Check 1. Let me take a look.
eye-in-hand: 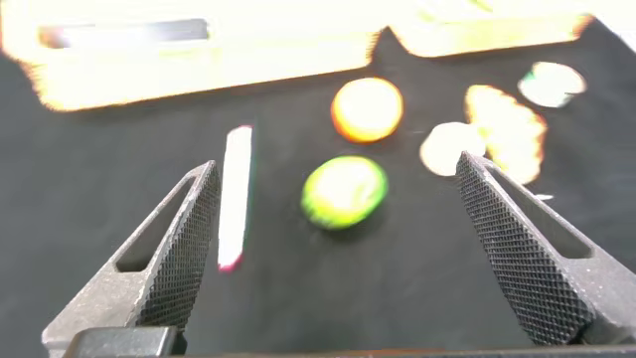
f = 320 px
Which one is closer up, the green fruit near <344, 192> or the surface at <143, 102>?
the green fruit near <344, 192>

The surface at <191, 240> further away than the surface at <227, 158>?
no

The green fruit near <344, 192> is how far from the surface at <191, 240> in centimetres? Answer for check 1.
20.2 cm

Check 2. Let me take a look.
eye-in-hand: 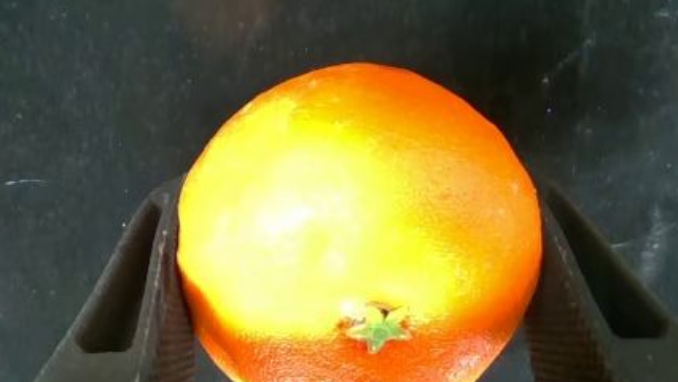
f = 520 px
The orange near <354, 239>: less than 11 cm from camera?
yes

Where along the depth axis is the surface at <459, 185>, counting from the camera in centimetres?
8.0 cm

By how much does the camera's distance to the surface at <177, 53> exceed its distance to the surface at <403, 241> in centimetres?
3.5 cm

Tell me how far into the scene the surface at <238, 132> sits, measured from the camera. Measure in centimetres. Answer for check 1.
36.3 cm

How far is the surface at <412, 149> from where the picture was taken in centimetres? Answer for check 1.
39.9 cm

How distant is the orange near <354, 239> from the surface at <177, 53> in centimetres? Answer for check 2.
6.4 cm

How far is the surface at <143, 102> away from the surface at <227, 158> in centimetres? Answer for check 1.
12.0 cm

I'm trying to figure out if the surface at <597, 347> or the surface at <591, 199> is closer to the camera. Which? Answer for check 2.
the surface at <597, 347>

